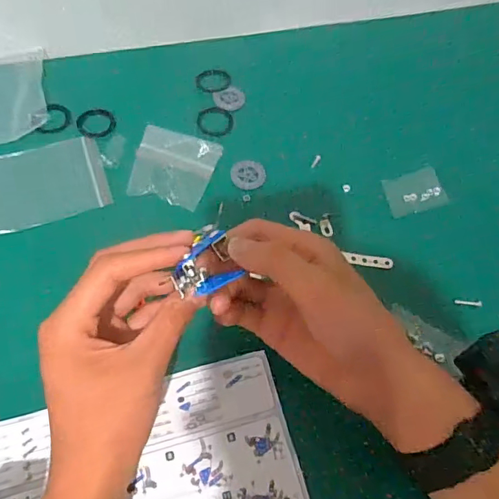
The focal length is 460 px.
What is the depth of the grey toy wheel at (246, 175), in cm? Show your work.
Edge pixels: (230, 175), (266, 175)
True size ≈ 3.5 cm
Size in the image = 266 − 230 = 36 px
Distance = focal length × true size ÷ size in the image = 460 × 3.5 ÷ 36 = 44.7 cm
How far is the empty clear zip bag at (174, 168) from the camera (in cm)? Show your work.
Edge pixels: (134, 158), (210, 179)
True size ≈ 7.6 cm
Size in the image = √((210 − 134)² + (179 − 158)²) = 79 px
Distance = focal length × true size ÷ size in the image = 460 × 7.6 ÷ 79 = 44.3 cm
